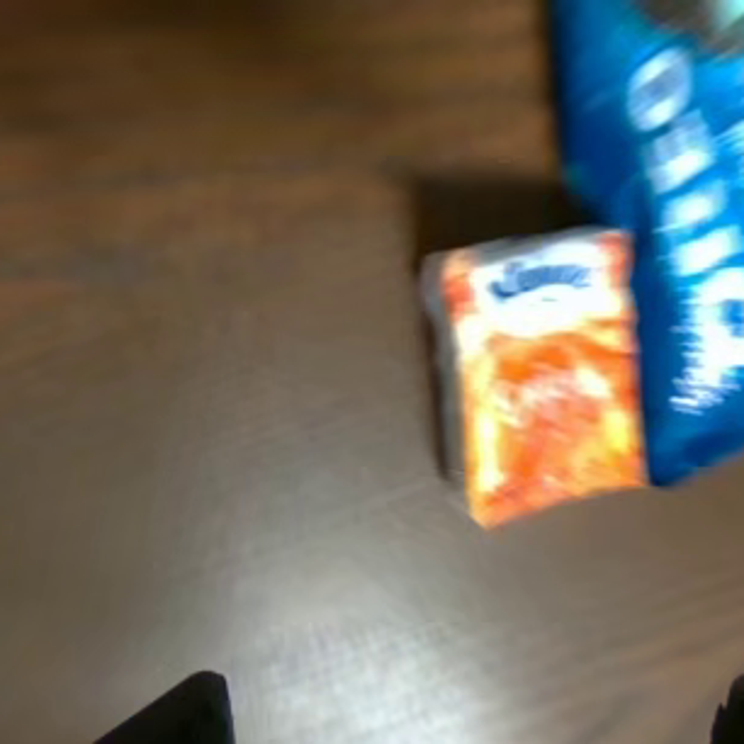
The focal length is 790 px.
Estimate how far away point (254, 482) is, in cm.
21.7
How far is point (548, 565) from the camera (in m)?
0.253
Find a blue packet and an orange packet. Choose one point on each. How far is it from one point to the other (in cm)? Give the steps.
Blue packet: at (672, 130), depth ≈ 19.9 cm
Orange packet: at (526, 295), depth ≈ 19.6 cm
Difference across the image ≈ 5.7 cm
Depth difference = 19.9 − 19.6 = 0.3 cm
Distance = √(difference across the image² + depth difference²) = √(5.7² + 0.3²) = 5.7 cm
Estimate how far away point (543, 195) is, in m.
0.224
